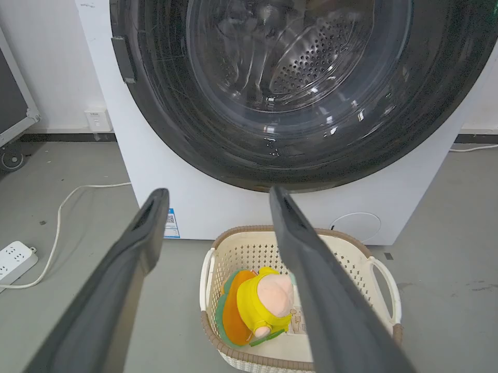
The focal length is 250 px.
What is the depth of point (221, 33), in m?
0.380
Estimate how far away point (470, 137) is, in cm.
95.1
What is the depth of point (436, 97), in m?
0.335
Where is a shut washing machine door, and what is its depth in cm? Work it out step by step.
Location: (415, 130)
Endpoints: (132, 96), (465, 96)
Span in pixels = 465 - 132 = 333 px
True span ≈ 47.1 cm
Depth = focal length · true span / span in pixels = 250 · 47.1 / 333 = 35.4 cm
